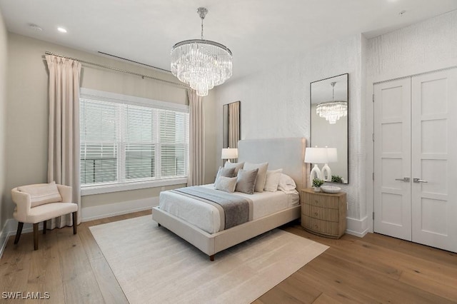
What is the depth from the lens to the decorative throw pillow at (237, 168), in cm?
391.0
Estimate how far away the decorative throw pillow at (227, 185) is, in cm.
344.9
